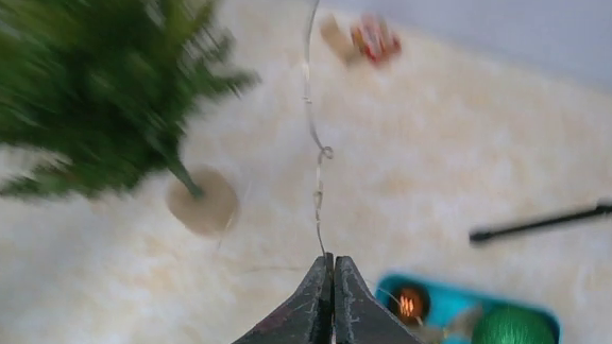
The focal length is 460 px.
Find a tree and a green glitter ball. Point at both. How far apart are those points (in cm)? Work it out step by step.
Tree: at (85, 65), depth ≈ 30.7 cm
Green glitter ball: at (513, 332), depth ≈ 43.6 cm
Difference across the image ≈ 39.9 cm
Depth difference = 43.6 - 30.7 = 12.9 cm
Straight-line distance = √(difference across the image² + depth difference²) = √(39.9² + 12.9²) = 41.9 cm
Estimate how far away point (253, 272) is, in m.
0.554
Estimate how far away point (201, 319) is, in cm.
53.5
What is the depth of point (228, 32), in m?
0.733
